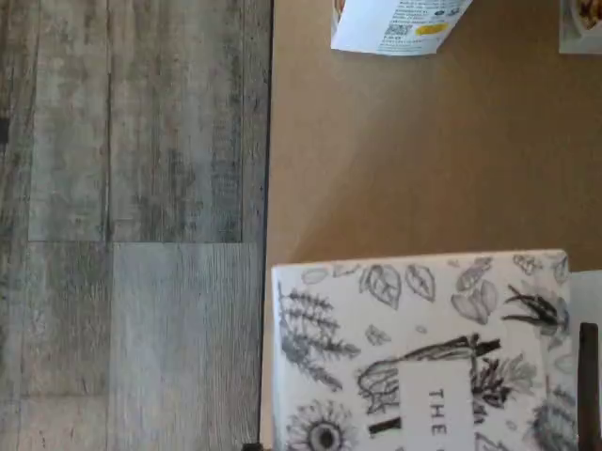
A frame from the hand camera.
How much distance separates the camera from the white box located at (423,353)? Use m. 0.117
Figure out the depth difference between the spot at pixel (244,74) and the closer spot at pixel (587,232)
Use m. 0.072
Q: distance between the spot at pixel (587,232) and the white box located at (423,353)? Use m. 0.232
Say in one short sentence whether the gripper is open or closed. The gripper's fingers can't be seen clearly enough to tell whether it is open or closed.
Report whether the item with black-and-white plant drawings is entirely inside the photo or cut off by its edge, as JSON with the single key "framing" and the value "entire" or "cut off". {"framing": "cut off"}
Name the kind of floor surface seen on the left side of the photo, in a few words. Grey wood-look planks
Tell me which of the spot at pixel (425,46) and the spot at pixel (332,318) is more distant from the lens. spot at pixel (425,46)
